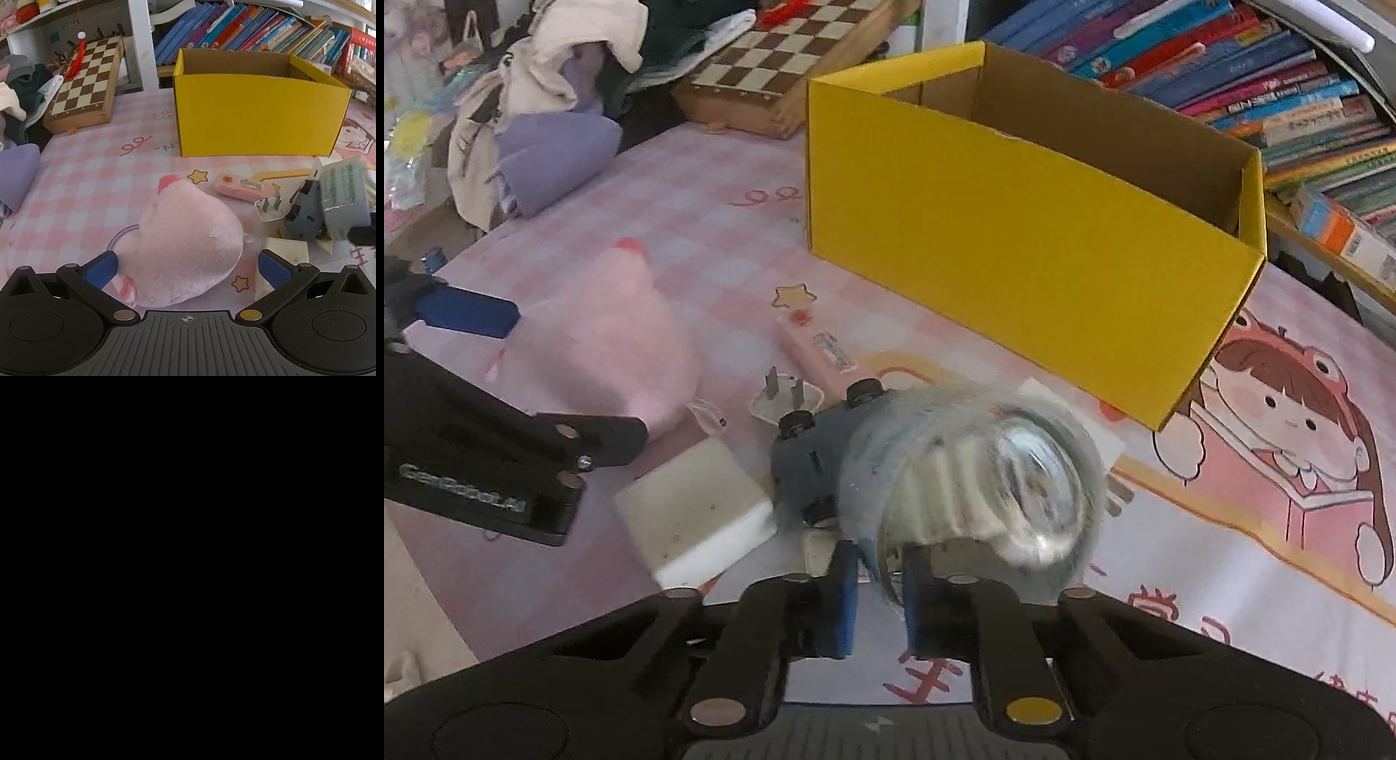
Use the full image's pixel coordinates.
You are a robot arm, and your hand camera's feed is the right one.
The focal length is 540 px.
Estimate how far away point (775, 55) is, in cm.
43.0
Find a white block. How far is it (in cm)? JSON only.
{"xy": [698, 517], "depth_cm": 18.8}
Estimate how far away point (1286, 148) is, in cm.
37.9
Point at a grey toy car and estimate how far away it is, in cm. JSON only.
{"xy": [814, 460], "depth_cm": 19.0}
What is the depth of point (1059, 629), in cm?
7.8
